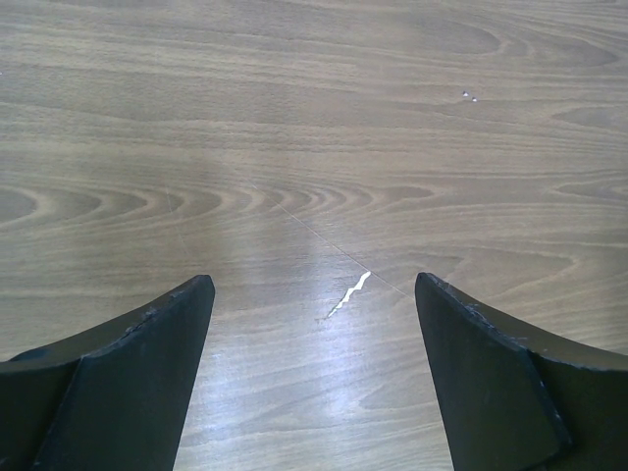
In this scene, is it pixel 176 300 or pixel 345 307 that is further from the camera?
pixel 345 307

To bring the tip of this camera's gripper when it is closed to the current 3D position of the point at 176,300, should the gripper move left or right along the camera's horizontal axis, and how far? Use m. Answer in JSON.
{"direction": "left", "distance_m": 0.039}

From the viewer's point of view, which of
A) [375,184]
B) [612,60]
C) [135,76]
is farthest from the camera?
[612,60]

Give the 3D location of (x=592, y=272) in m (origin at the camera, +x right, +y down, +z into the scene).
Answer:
(0.276, 0.038, 0.377)

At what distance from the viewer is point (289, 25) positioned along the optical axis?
293 millimetres

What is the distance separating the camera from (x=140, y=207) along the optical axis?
0.831 feet

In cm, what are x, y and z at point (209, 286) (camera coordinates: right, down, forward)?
(-4.1, 2.0, 14.7)

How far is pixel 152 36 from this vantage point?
262 mm

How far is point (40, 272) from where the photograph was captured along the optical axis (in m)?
0.234

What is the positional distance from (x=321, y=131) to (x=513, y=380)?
0.248m

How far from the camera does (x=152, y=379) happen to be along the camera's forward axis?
0.095 metres

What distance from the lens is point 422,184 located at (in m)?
0.321

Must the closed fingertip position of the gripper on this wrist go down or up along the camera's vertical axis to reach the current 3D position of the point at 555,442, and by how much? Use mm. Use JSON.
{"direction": "down", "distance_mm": 18}

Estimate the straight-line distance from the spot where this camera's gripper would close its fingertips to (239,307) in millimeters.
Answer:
136

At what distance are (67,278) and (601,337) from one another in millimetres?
469

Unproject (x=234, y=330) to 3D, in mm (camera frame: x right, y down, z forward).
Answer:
(-58, 67, 268)

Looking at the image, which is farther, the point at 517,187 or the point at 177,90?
the point at 517,187

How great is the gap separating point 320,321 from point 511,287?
7.27 inches

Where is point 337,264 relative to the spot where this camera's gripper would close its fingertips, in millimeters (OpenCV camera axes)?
(18, 5, 145)

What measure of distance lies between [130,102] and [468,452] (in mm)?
270

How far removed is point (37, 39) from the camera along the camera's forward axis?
0.240m

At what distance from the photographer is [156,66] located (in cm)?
26.1

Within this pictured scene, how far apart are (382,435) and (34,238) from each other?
282mm

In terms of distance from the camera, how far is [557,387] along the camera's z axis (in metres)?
0.062

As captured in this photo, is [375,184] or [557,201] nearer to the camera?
[375,184]

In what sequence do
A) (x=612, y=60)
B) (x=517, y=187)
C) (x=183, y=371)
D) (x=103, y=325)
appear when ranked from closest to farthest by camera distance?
(x=103, y=325) < (x=183, y=371) < (x=517, y=187) < (x=612, y=60)

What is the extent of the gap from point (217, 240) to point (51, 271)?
0.103 metres
